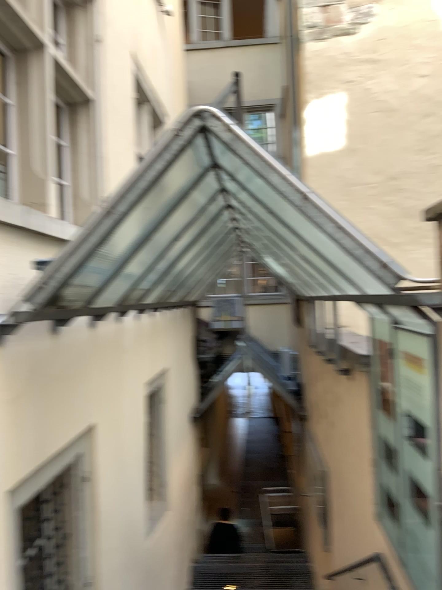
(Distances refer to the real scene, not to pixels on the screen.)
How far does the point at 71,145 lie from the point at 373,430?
2.85 m

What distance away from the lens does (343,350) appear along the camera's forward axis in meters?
3.67

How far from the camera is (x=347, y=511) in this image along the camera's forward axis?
12.2ft

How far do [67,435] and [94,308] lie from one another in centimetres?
76

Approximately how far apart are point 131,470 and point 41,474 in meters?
1.53

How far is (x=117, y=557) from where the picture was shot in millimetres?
3619

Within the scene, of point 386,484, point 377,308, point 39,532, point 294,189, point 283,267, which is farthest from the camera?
point 283,267

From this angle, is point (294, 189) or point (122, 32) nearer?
point (294, 189)

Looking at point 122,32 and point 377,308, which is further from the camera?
point 122,32

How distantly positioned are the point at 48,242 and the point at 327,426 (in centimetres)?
295

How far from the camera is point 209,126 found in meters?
2.06

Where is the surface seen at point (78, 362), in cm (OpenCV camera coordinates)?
(-91, 43, 312)

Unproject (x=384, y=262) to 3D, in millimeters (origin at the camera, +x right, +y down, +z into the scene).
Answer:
(664, -125, 2018)

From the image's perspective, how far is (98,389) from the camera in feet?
11.5

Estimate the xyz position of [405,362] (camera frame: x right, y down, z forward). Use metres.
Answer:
(0.84, 0.31, 2.27)

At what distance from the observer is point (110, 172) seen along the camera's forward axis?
156 inches

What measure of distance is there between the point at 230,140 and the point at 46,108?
1.52 metres

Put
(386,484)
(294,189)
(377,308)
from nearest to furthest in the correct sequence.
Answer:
1. (294,189)
2. (377,308)
3. (386,484)

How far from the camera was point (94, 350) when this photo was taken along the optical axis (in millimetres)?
3436

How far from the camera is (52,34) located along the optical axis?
321cm

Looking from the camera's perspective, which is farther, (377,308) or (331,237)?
(377,308)

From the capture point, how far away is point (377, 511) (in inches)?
114

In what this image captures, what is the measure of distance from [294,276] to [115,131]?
192cm
